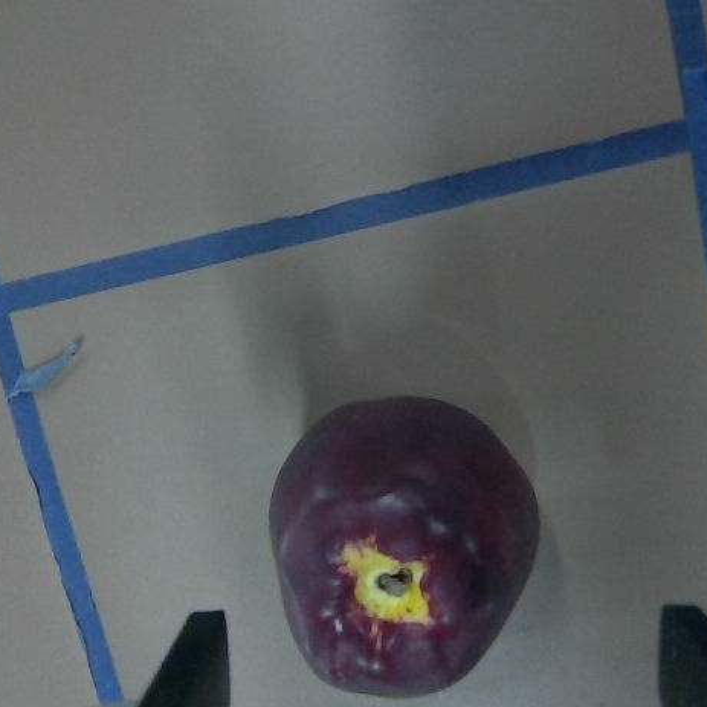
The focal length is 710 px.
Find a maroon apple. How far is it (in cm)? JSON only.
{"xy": [405, 515], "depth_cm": 17.6}
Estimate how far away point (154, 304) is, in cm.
23.4
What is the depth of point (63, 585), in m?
0.253
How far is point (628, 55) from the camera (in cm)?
21.1
